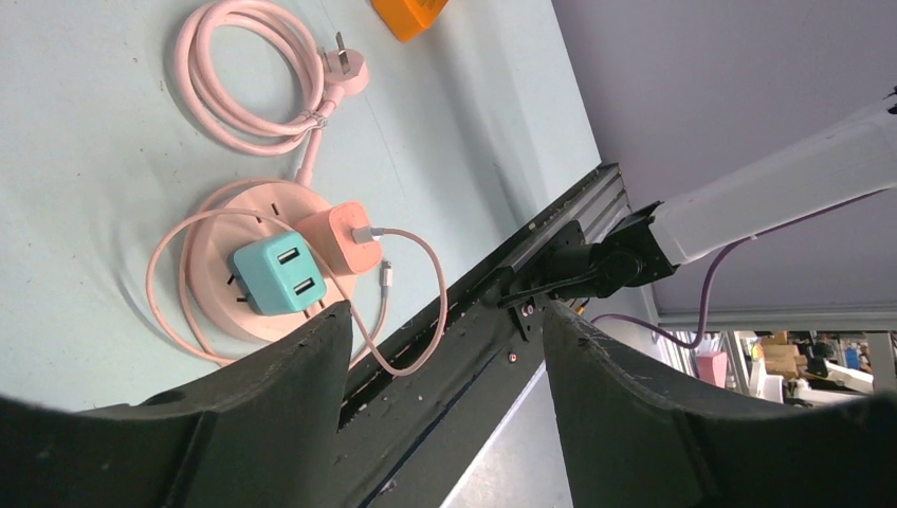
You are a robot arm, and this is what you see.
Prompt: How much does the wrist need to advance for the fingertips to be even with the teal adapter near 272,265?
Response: 6.3 cm in the pointing direction.

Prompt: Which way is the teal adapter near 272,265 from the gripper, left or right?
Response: The answer is left.

